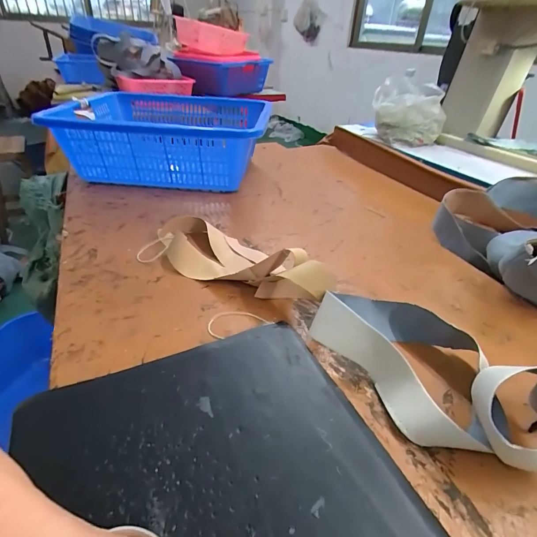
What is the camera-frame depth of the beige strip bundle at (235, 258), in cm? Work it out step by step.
Edge pixels: (157, 231), (335, 285)
True span across the line of sight ≈ 31.8 cm
Apparent span = √((335 - 157)² + (285 - 231)²) = 186 px
Focal length ≈ 340 px
Distance = focal length × true span / apparent span = 340 × 31.8 / 186 = 58.1 cm
